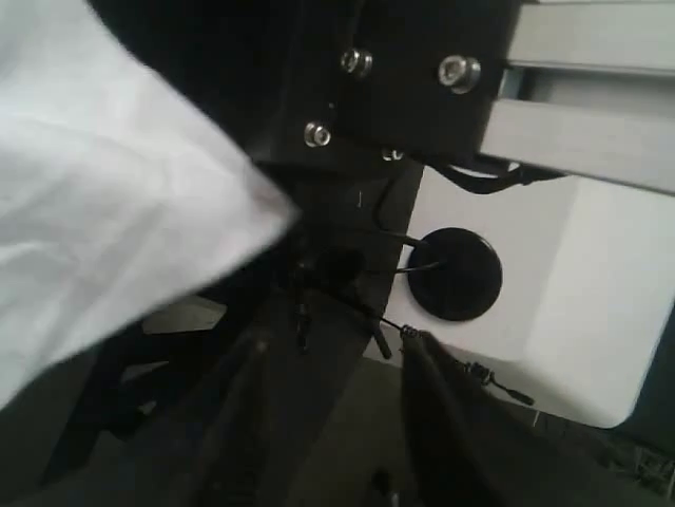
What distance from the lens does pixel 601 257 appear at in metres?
0.364

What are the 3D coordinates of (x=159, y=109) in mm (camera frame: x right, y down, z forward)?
(-58, -40, 173)

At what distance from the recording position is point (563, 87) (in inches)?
4.81

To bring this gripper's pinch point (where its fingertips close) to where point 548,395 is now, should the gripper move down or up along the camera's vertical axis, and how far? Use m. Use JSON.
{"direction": "down", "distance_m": 0.089}

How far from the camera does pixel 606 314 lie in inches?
14.48

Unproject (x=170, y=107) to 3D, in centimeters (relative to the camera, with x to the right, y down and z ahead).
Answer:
(-5.5, -4.1, 17.4)

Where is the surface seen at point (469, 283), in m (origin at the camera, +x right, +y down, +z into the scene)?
(0.095, 0.038, 0.370)

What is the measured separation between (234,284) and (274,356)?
0.170 feet

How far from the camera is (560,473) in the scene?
0.065 m

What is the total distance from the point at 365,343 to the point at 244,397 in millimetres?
285

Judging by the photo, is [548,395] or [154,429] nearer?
[154,429]

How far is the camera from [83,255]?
0.175 meters

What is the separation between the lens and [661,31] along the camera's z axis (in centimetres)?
10.1

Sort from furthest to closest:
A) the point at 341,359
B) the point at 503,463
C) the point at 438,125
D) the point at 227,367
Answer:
the point at 341,359
the point at 438,125
the point at 227,367
the point at 503,463

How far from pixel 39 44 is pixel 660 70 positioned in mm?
155

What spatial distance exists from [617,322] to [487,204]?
122mm

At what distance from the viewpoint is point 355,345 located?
363 millimetres

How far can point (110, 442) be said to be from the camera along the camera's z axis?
0.243m

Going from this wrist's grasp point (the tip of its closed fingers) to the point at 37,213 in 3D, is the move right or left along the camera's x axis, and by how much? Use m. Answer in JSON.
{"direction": "left", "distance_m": 0.093}

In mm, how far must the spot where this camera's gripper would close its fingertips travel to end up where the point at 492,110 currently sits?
73

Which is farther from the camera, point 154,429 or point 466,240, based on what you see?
point 466,240

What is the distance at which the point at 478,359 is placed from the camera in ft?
1.265

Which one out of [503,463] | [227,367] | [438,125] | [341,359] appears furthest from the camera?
[341,359]

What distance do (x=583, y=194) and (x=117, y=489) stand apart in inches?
14.23

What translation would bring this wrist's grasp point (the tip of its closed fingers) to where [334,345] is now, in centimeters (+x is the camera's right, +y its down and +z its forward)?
(-0.2, 4.5, 22.5)

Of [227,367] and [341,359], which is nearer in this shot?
[227,367]
